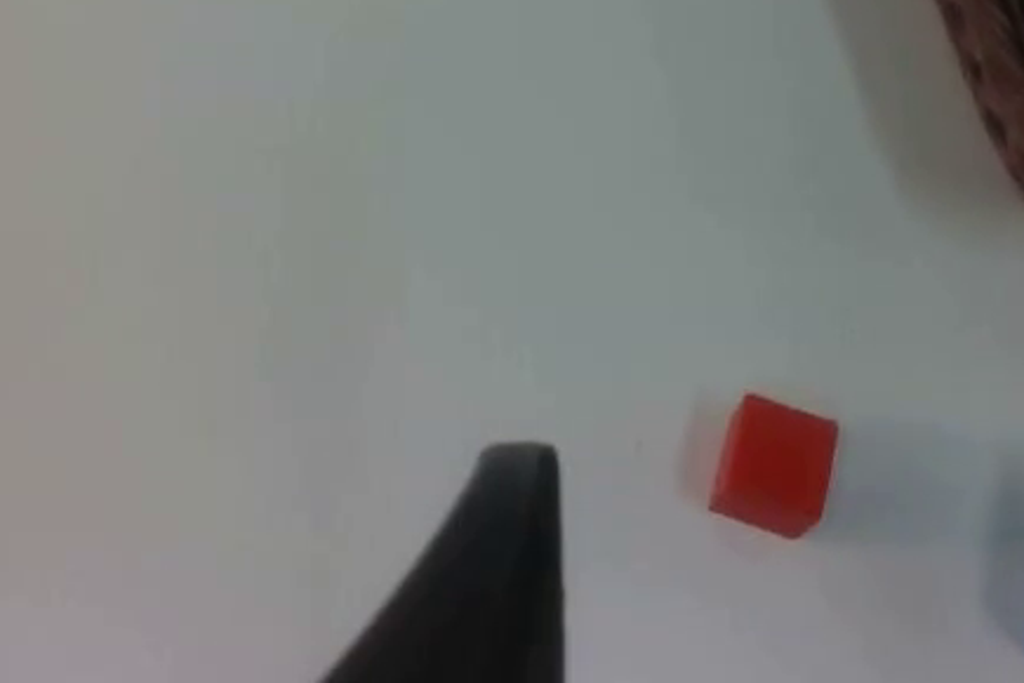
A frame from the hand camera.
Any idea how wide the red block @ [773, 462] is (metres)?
Somewhere near 0.032 m.
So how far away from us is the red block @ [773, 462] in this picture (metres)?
Close to 0.415 m.
